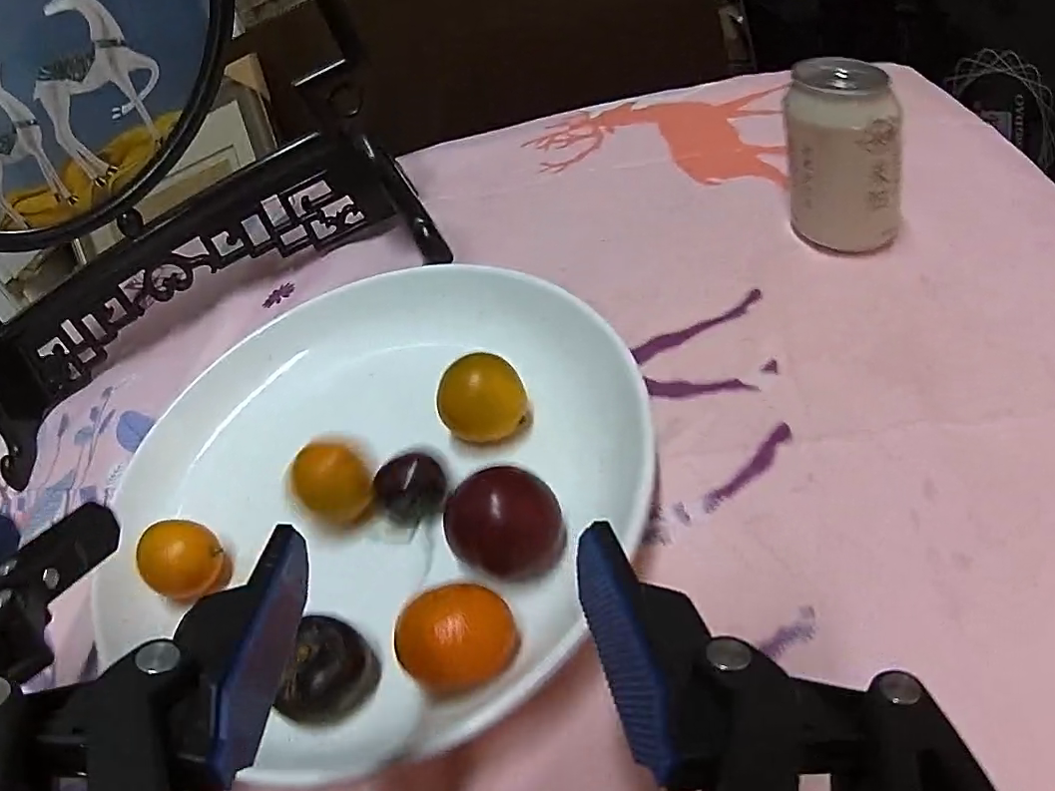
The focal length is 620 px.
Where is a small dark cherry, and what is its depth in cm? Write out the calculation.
Position in the image: (411, 487)
Edge pixels: (393, 456), (425, 521)
Size in the image = √((425 - 393)² + (521 - 456)²) = 72 px
Physical size ≈ 2.8 cm
Distance from the camera = focal length × physical size / size in the image = 620 × 2.8 / 72 = 24.1 cm
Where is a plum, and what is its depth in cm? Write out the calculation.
Position in the image: (503, 522)
Edge pixels: (446, 538), (562, 512)
Size in the image = √((562 - 446)² + (538 - 512)²) = 119 px
Physical size ≈ 4.0 cm
Distance from the camera = focal length × physical size / size in the image = 620 × 4.0 / 119 = 20.8 cm
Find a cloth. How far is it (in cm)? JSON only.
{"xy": [905, 480], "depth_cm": 17.9}
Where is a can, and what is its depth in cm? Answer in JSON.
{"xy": [847, 168], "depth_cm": 23.3}
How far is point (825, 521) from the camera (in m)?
0.184
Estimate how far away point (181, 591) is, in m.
0.237
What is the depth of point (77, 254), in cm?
127.0
